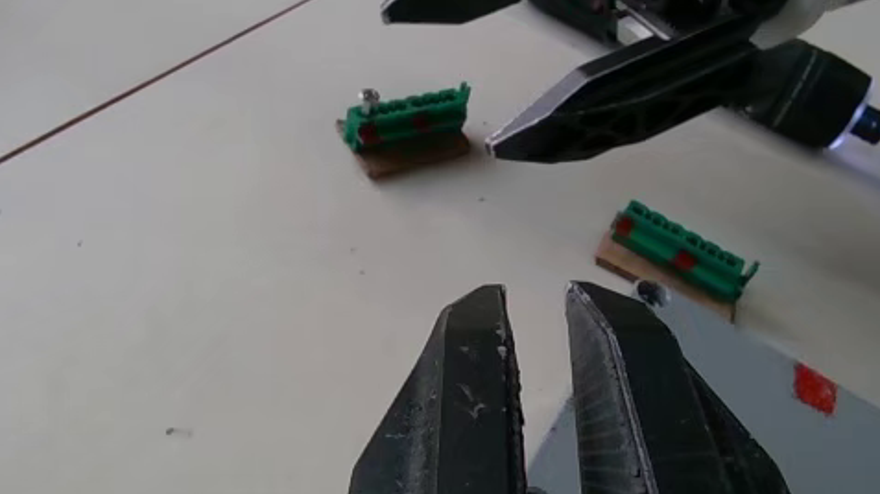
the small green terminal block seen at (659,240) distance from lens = 24.2cm.
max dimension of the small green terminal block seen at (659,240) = 4.9cm.
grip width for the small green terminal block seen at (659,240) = 1.5cm.
